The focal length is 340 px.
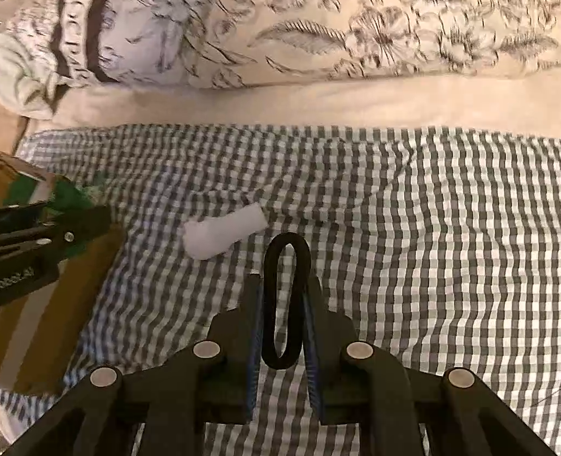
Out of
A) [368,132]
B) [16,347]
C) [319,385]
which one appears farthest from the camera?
[368,132]

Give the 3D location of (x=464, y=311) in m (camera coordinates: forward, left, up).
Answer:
(0.304, -0.190, -0.090)

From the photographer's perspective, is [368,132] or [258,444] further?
[368,132]

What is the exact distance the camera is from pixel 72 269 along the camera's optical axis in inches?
13.97

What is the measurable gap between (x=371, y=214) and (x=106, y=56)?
0.485 metres

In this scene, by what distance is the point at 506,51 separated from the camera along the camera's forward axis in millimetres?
363

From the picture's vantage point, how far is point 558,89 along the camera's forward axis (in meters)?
0.364

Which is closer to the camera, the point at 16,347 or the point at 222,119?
the point at 16,347

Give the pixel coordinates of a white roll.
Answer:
(224, 233)

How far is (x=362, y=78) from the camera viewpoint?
0.445m

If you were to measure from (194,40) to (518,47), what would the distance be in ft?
1.632

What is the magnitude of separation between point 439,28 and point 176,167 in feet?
1.422

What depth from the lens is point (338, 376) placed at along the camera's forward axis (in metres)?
0.073

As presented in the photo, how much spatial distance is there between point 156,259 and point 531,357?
1.513 feet

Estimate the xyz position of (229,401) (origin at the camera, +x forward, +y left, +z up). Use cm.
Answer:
(6.6, 1.1, -3.8)

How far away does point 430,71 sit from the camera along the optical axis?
0.418 metres

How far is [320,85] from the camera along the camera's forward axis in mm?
471

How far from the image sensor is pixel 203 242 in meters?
0.382
